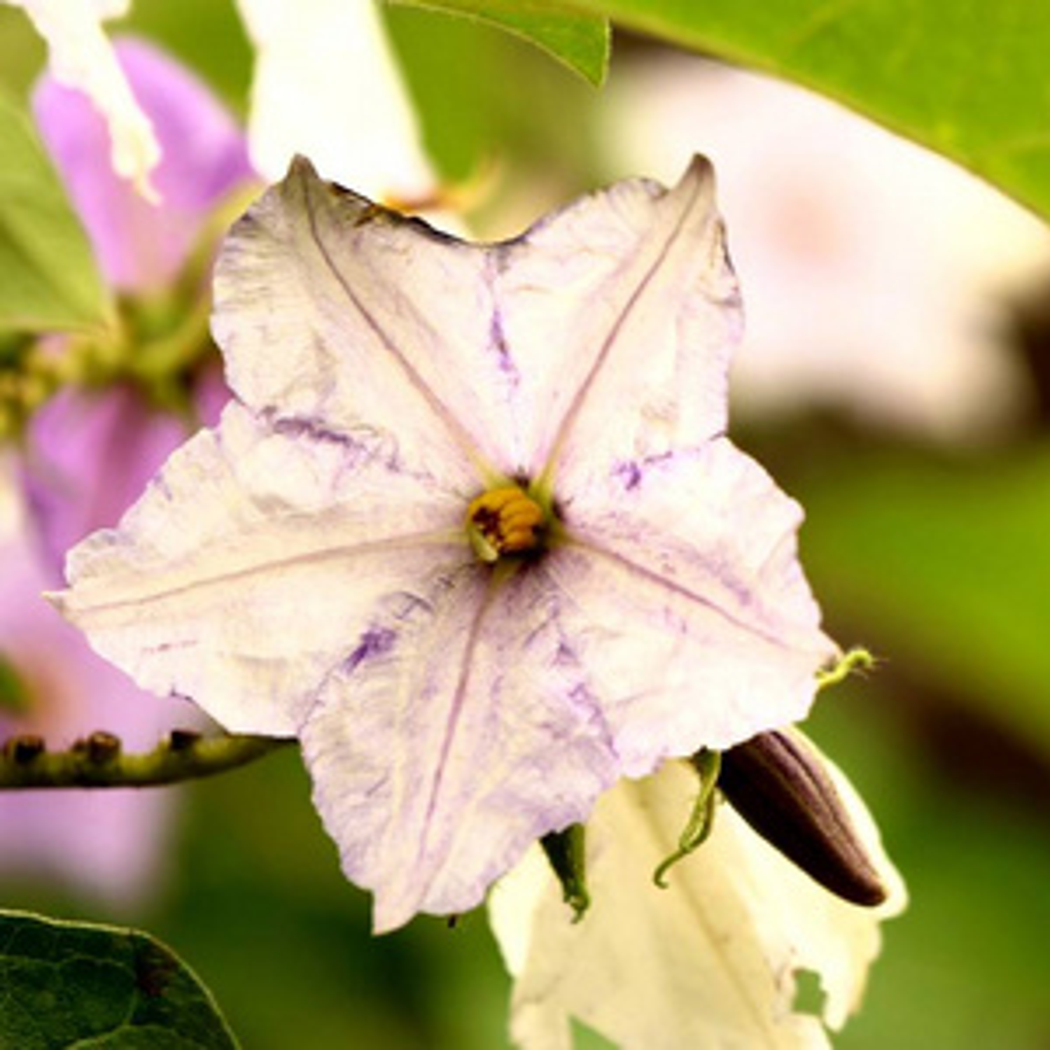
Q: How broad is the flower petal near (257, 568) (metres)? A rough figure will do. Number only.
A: 0.02
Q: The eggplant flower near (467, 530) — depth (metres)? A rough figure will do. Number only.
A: 0.29
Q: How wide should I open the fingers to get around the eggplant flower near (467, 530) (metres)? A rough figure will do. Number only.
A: 0.05
